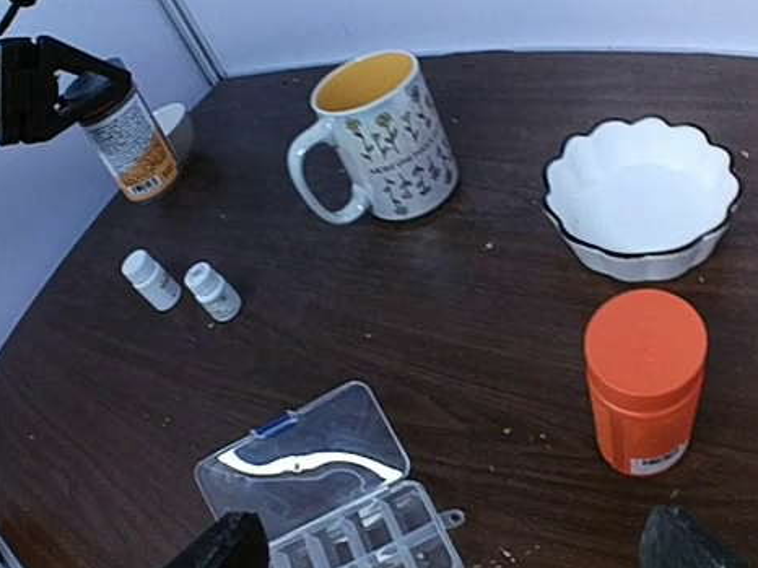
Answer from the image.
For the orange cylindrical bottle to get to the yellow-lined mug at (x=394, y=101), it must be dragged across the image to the left.
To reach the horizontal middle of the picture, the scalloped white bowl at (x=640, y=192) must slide left.
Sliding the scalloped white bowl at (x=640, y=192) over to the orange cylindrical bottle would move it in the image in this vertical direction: down.
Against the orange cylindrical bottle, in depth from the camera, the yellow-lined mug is farther.
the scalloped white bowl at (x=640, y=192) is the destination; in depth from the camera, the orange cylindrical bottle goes farther
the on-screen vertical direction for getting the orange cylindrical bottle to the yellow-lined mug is up
